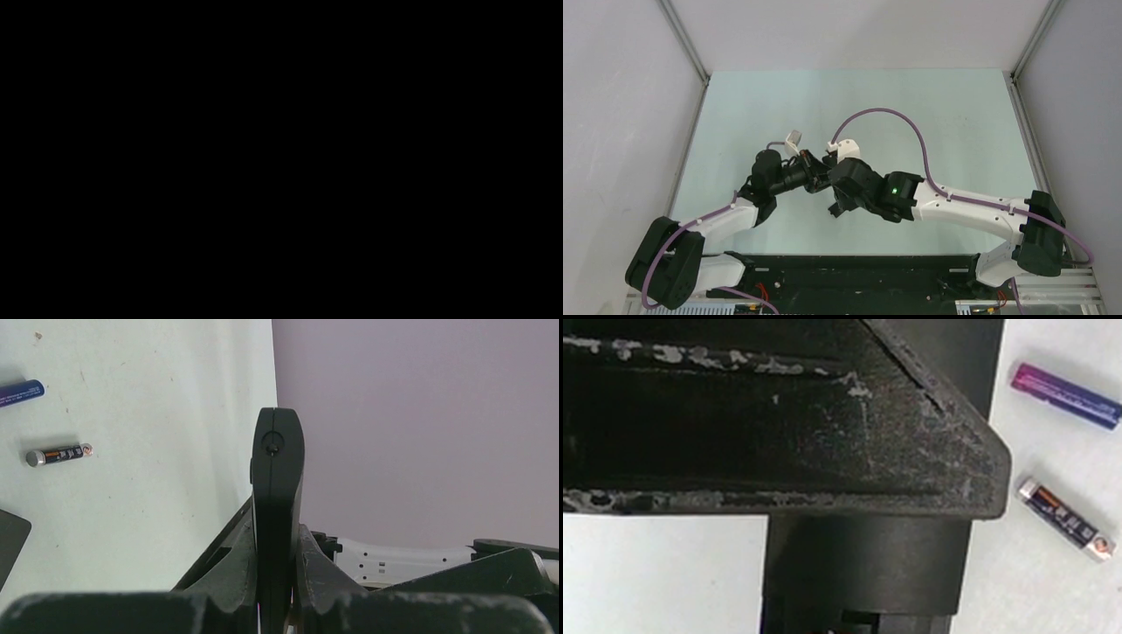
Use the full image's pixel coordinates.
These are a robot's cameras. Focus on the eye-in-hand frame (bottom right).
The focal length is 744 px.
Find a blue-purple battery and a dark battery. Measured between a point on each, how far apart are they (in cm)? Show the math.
Blue-purple battery: pixel (1069, 395), depth: about 28.1 cm
Dark battery: pixel (1064, 517), depth: about 28.6 cm
Offset in the image plane: about 4.6 cm
Depth offset = 28.6 - 28.1 = 0.5 cm
Straight-line distance = sqrt(offset in the image plane^2 + depth offset^2) = sqrt(4.6^2 + 0.5^2) = 4.6 cm
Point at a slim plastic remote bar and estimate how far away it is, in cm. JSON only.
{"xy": [872, 574], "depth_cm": 13.8}
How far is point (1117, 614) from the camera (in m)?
0.294
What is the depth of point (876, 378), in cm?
12.3
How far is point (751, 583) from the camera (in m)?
0.314
